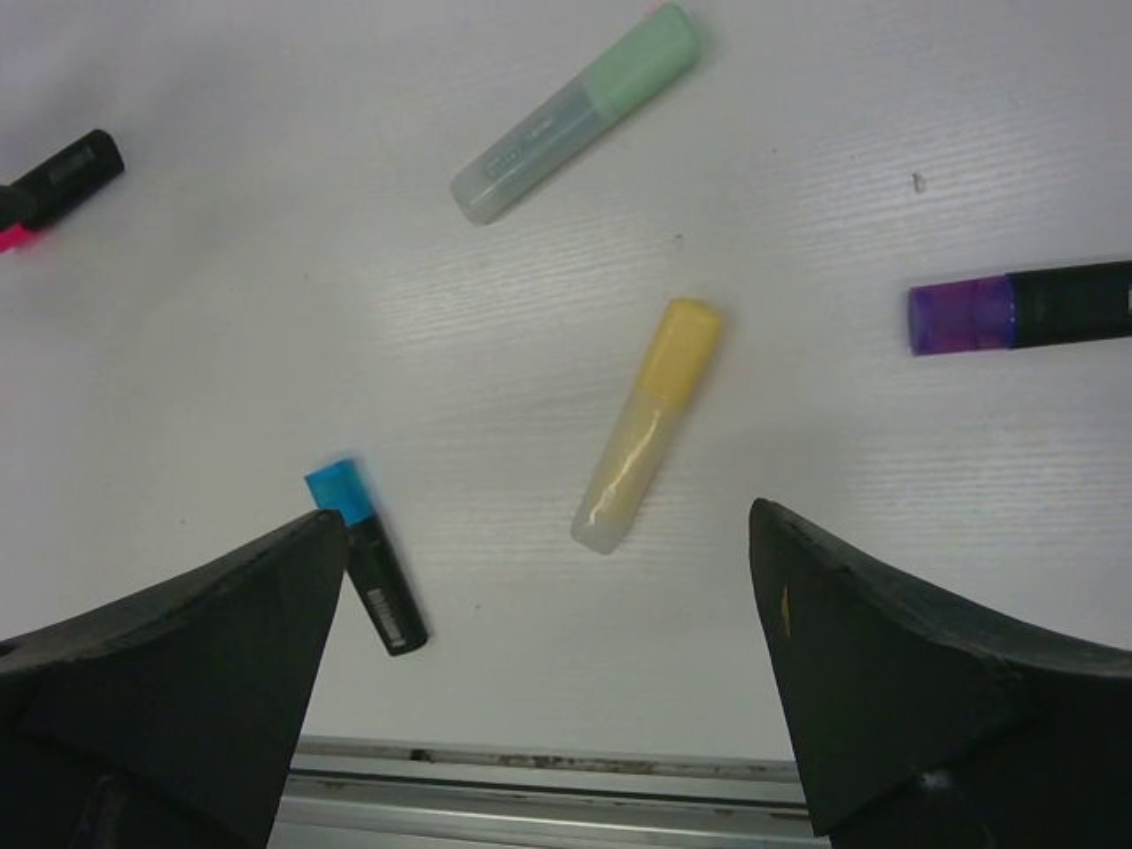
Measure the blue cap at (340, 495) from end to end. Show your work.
True size ≈ 3.2 cm
Edge pixels: (328, 465), (352, 524)
Size in pixels = √((352 - 328)² + (524 - 465)²) = 64 px
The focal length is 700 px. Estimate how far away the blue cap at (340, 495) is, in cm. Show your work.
Depth = focal length · true size / size in pixels = 700 · 3.2 / 64 = 35.0 cm
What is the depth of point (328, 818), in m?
0.41
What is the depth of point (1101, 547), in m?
0.27
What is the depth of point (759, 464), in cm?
29.7
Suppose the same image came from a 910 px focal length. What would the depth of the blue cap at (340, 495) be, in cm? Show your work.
Depth = focal length · true size / size in pixels = 910 · 3.2 / 64 = 45.5 cm
